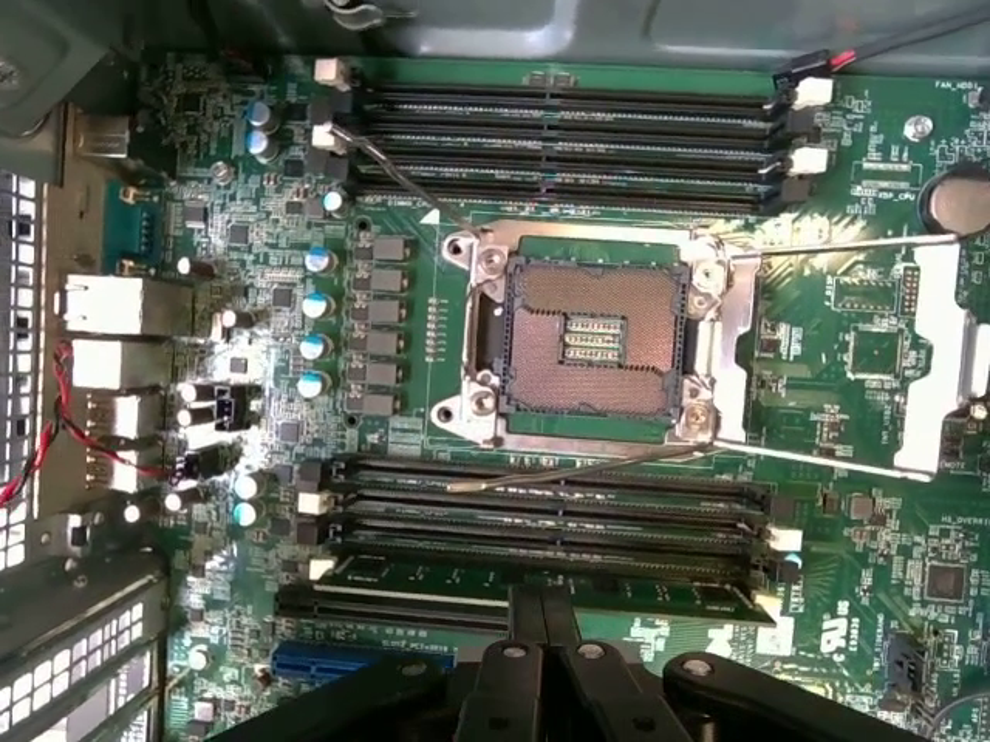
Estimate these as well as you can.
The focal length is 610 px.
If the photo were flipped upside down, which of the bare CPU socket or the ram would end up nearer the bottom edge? the bare CPU socket
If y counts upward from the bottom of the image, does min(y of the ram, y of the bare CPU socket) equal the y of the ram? yes
